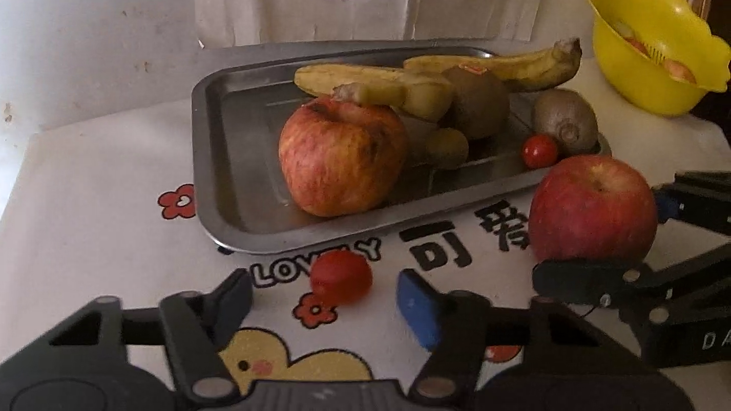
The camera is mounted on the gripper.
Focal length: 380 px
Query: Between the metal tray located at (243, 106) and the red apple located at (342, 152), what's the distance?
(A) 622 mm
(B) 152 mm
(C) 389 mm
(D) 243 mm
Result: (B)
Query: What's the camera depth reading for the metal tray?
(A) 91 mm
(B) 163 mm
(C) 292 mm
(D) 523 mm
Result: (C)
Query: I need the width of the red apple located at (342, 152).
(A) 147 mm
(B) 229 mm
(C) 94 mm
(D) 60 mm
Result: (D)
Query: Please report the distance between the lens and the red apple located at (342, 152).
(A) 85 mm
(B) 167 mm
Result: (B)
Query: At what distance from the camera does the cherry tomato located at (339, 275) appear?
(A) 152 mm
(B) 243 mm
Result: (A)
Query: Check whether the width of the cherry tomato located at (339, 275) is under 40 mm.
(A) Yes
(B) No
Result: (A)
